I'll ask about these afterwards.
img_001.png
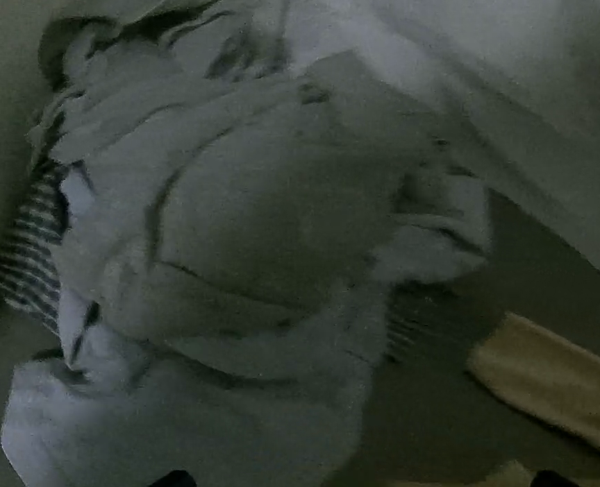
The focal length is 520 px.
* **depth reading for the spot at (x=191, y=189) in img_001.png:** 28.1 cm
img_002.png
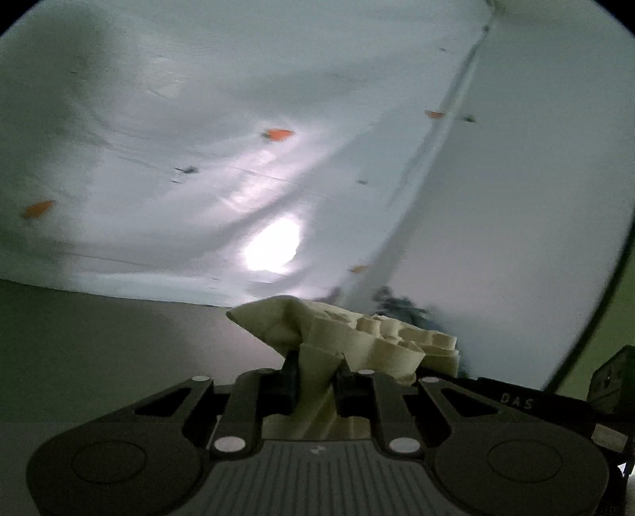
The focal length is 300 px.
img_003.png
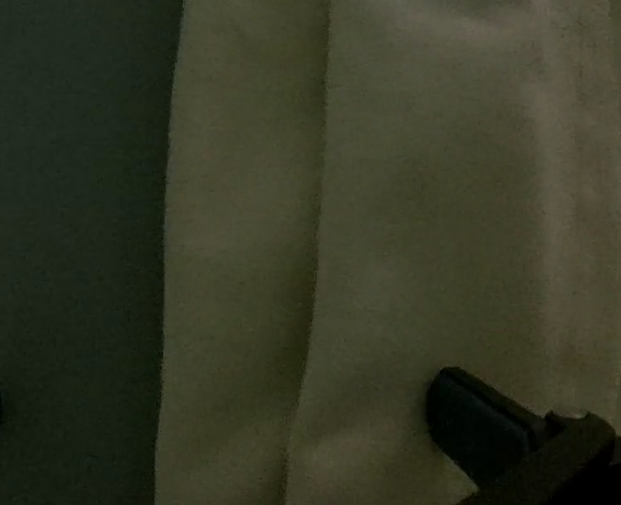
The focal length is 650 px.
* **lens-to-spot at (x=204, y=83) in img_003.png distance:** 14.2 cm
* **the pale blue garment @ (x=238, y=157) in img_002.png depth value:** 52.1 cm
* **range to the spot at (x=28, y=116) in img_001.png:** 31.0 cm
